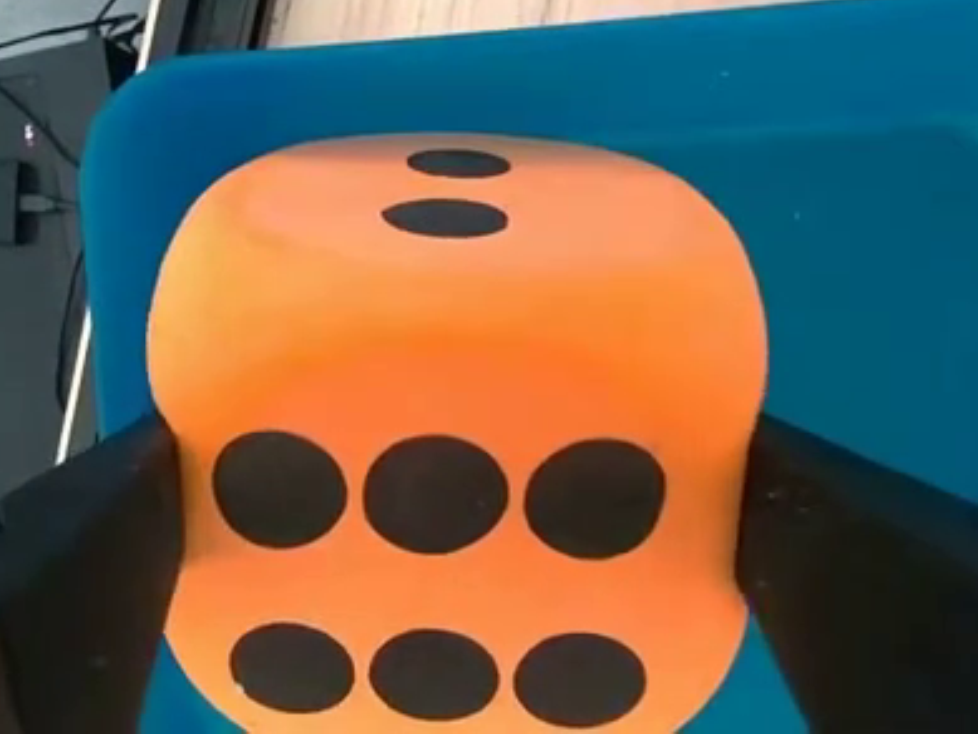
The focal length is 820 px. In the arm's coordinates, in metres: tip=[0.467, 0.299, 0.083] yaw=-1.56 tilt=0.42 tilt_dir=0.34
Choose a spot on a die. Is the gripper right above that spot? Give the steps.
Die: at (458, 348)
Going straight down, the gripper lands at: (448, 431)
Error right in the picture ≈ 0.002 m
Error up in the picture ≈ 0.012 m
Picture right, in the arm's axes = (cos(yaw), sin(yaw)) = (cos(-1.56), sin(-1.56)) = (0.011, -1.000)
Picture up, in the arm's axes = (-sin(yaw), cos(yaw)) = (1.000, 0.011)
Move = error right * picture right + error up * picture up = 0.002 * (0.011, -1.000) + 0.012 * (1.000, 0.011) = (0.012, -0.002) m
Goal = tip + move = (0.467, 0.299) + (0.012, -0.002) = (0.479, 0.297) m
Distance to move = sqrt(0.012^2 + (-0.002)^2) = 0.012 m
Lined up (within 0.02 m)? 0.012 < 0.02, so yes
